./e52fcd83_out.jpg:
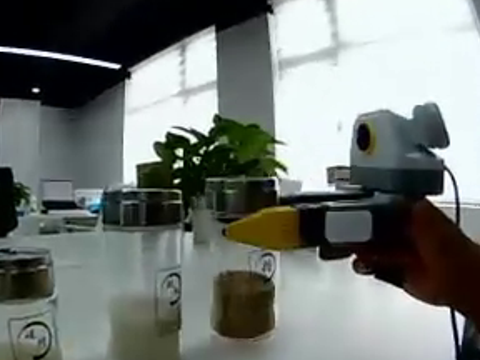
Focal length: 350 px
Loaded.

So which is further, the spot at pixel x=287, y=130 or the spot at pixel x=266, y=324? the spot at pixel x=287, y=130
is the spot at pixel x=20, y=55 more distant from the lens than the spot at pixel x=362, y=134 yep
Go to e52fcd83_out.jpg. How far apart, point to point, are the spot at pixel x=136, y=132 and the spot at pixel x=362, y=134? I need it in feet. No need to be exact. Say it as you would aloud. fourteen feet
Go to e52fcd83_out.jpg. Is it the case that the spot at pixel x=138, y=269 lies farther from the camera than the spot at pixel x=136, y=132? nope
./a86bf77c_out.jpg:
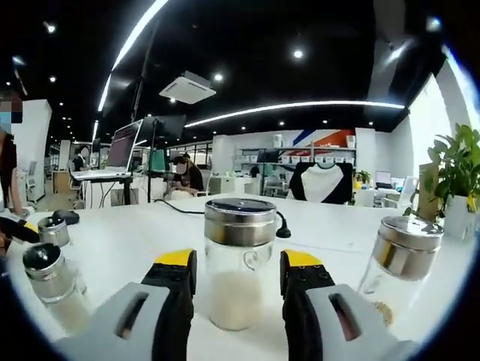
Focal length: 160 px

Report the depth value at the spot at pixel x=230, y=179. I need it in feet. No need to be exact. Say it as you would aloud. eleven feet
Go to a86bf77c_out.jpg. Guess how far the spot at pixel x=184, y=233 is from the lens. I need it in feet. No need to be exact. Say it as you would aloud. one foot
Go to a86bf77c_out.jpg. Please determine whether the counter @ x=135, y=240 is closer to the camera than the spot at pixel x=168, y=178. yep
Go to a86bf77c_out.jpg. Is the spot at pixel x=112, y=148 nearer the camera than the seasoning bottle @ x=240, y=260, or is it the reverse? the seasoning bottle @ x=240, y=260
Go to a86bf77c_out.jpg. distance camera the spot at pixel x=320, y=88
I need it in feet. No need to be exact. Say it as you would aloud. ten feet
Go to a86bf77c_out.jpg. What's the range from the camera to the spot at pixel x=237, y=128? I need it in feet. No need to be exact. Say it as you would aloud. twenty feet
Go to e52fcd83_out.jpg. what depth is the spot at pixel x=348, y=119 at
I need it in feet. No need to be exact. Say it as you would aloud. eight feet
